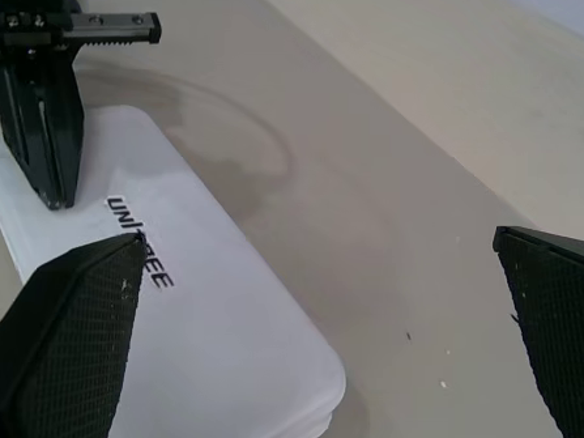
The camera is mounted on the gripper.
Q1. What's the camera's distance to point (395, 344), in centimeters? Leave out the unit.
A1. 22.0

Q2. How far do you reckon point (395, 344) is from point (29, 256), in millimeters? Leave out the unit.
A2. 153

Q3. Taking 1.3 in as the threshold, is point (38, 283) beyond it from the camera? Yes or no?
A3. yes

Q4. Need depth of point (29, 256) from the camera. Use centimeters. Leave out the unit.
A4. 20.0

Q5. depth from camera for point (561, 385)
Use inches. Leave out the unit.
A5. 3.1

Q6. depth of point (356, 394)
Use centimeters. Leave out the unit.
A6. 20.1

